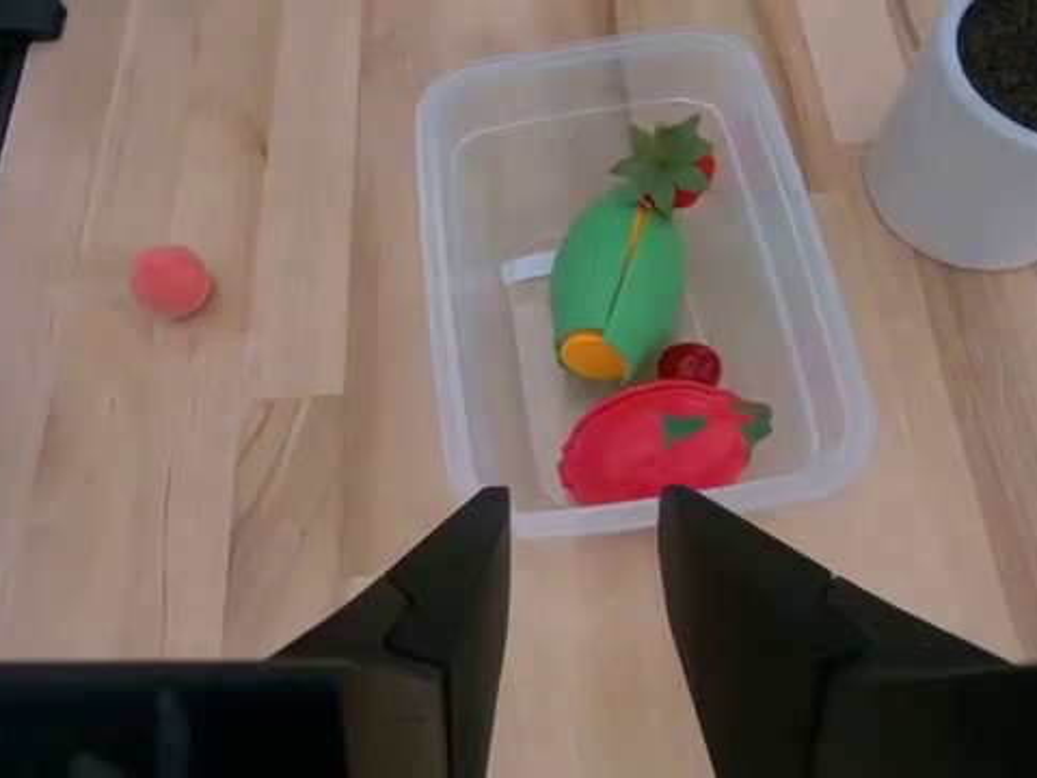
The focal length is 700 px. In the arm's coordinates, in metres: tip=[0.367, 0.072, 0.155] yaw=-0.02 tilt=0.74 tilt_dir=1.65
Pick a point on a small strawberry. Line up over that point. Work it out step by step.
Small strawberry: pixel (666, 171)
Where the gripper would land: (601, 608)
Gap right in the picture ≈ 0.030 m
Gap up in the picture ≈ 0.155 m
Picture right, in the arm's axes = (cos(yaw), sin(yaw)) = (cos(-0.02), sin(-0.02)) = (1.000, -0.020)
Picture up, in the arm's axes = (-sin(yaw), cos(yaw)) = (0.020, 1.000)
Move = gap right × picture right + gap up × picture up = 0.030 × (1.000, -0.020) + 0.155 × (0.020, 1.000) = (0.033, 0.154) m
Target = tip + move = (0.367, 0.072) + (0.033, 0.154) = (0.400, 0.226) m
Length of the move = √(0.033² + 0.154²) = 0.157 m
Lined up before the move (within 0.02 m)? 0.157 ≥ 0.02, so no
